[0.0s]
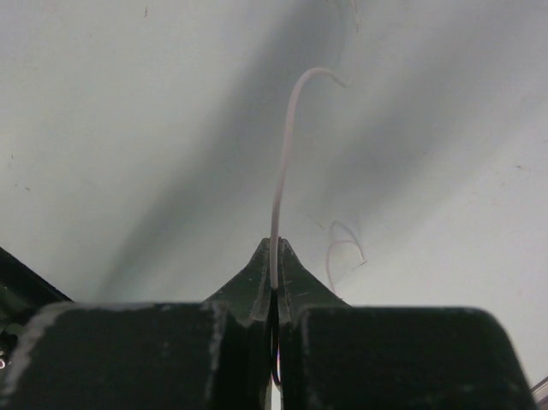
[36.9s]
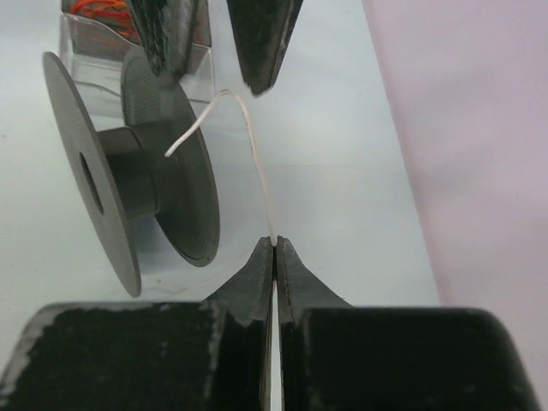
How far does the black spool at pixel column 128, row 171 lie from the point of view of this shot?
Seen from the camera, the black spool at pixel column 128, row 171 lies at a depth of 258 mm.

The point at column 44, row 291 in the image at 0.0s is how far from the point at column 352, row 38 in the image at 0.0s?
Going straight from the point at column 352, row 38 in the image at 0.0s to the point at column 44, row 291 in the image at 0.0s covers 295 mm.

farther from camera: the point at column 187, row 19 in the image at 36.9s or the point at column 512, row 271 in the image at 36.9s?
Of the point at column 187, row 19 in the image at 36.9s and the point at column 512, row 271 in the image at 36.9s, the more remote from the camera is the point at column 512, row 271 in the image at 36.9s.

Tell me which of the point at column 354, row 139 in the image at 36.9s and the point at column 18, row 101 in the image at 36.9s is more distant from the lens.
When the point at column 354, row 139 in the image at 36.9s and the point at column 18, row 101 in the image at 36.9s are compared by camera distance, the farther is the point at column 354, row 139 in the image at 36.9s.

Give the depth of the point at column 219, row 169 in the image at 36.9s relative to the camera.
The point at column 219, row 169 in the image at 36.9s is at a depth of 448 mm.

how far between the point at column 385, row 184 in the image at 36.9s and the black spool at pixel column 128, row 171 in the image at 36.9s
The distance of the point at column 385, row 184 in the image at 36.9s from the black spool at pixel column 128, row 171 in the image at 36.9s is about 447 mm.

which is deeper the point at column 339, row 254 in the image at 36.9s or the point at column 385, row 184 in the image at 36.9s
Comparing the point at column 385, row 184 in the image at 36.9s and the point at column 339, row 254 in the image at 36.9s, the more distant object is the point at column 385, row 184 in the image at 36.9s.

